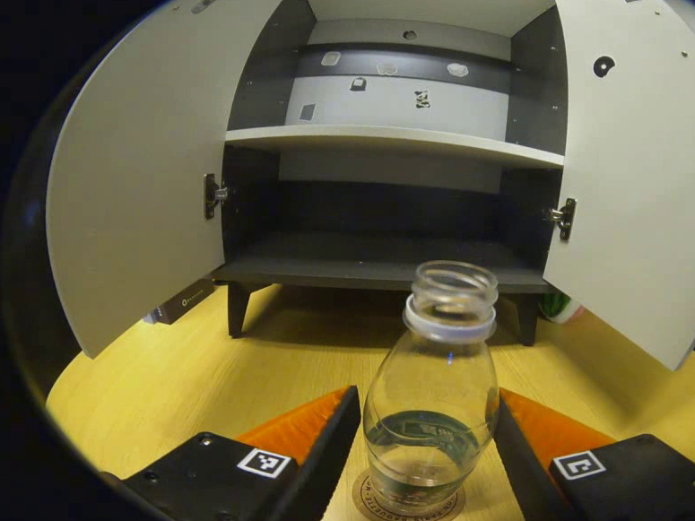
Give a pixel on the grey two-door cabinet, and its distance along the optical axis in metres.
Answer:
(391, 131), 0.296 metres

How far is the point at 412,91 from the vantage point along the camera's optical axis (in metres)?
0.506

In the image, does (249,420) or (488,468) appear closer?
(488,468)

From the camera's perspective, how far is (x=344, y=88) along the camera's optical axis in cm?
52.1

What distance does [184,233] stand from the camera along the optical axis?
0.276 metres

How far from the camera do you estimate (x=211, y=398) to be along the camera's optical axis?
11.38 inches

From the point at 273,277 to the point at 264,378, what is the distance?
14.7cm

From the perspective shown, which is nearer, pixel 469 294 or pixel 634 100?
pixel 469 294

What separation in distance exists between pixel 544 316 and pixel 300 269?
44.5 cm

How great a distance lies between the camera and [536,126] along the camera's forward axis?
366 millimetres

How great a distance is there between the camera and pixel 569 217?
271mm

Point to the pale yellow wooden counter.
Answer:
(159, 383)

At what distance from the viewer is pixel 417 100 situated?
1.684 ft

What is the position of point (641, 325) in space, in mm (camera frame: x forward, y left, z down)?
(146, -254, 67)

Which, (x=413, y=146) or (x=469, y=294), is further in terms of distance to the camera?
(x=413, y=146)

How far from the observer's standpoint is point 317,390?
1.027 ft

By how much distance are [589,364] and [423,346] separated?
407 millimetres

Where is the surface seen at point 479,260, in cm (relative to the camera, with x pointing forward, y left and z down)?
(40.7, -20.1, -0.1)

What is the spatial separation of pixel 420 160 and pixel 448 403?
0.532 metres
